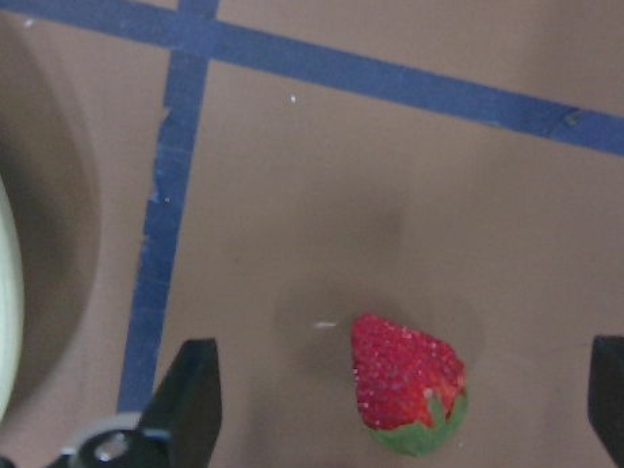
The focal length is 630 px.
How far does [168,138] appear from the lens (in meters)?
0.17

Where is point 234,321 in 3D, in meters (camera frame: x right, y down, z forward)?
(-0.022, 0.025, 0.187)

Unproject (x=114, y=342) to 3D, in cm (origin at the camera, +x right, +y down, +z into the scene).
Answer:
(-5.7, 3.2, 19.1)

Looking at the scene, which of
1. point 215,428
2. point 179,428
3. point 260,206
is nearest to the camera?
point 179,428

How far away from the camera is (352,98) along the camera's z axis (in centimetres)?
16.2

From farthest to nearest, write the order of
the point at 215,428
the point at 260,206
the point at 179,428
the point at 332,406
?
1. the point at 332,406
2. the point at 260,206
3. the point at 215,428
4. the point at 179,428

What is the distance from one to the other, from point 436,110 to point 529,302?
6.3 centimetres

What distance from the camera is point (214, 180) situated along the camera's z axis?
6.78 inches

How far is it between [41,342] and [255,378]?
6.3cm

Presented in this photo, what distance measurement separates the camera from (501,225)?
0.565 ft

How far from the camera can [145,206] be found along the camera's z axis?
0.576 feet

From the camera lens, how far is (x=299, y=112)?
165 millimetres

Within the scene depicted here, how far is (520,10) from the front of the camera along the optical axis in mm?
152

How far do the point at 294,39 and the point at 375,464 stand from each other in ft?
0.43

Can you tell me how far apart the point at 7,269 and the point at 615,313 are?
0.16 meters

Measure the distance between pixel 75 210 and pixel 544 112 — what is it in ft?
0.42

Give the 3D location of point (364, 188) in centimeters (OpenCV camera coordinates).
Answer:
(1.4, -1.2, 17.1)

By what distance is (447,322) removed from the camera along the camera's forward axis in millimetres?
184

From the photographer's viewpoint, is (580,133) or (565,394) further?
(565,394)

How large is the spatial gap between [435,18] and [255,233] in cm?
7.5

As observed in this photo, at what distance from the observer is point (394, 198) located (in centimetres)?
17.1

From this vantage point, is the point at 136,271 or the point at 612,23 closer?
the point at 612,23

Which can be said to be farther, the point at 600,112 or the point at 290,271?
the point at 290,271
